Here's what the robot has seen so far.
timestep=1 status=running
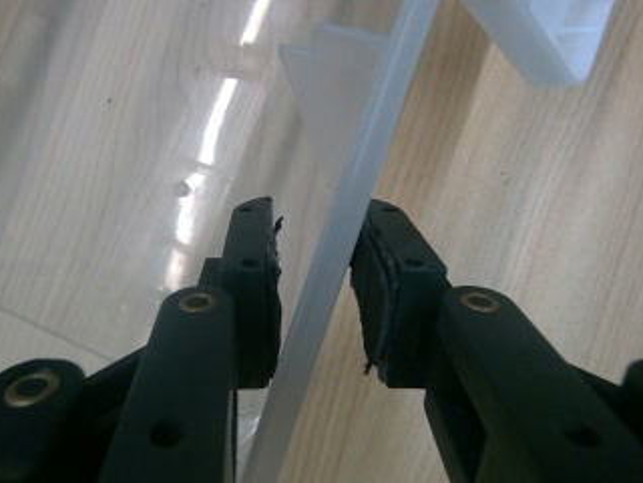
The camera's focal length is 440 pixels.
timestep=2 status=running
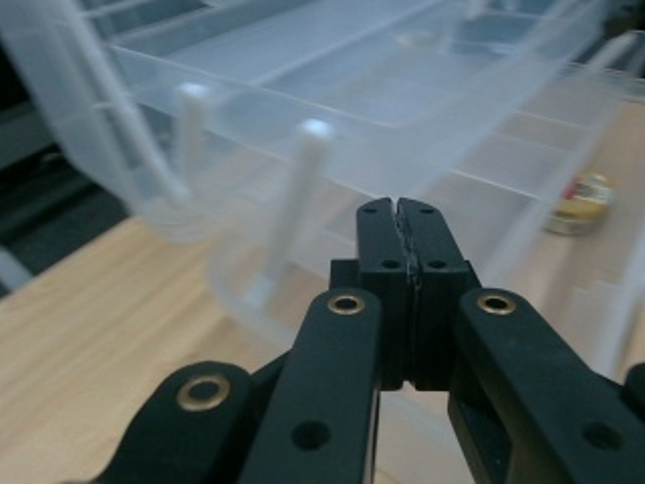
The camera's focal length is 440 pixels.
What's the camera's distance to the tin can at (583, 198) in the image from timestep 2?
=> about 34.1 cm
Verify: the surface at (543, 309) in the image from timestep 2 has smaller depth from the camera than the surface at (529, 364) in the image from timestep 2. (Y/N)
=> N
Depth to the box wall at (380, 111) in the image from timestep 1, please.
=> about 8.1 cm
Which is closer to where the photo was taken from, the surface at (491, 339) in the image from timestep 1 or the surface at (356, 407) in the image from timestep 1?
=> the surface at (491, 339) in the image from timestep 1
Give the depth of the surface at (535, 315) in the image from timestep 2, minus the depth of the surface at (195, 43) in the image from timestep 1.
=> -10.5 cm
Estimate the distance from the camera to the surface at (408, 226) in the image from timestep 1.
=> about 9.3 cm
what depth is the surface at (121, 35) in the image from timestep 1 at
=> about 17.9 cm
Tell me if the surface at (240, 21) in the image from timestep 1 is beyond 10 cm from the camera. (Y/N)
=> Y
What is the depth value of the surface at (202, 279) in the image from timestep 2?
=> about 36.7 cm
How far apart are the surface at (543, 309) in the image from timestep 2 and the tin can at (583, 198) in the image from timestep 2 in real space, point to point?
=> about 11.1 cm
